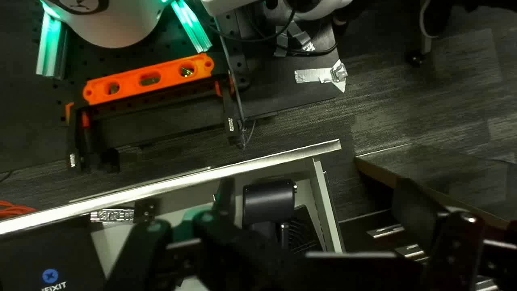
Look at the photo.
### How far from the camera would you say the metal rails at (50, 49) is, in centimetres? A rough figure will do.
It's roughly 43 centimetres from the lens.

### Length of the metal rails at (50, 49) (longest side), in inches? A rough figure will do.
That's around 3 inches.

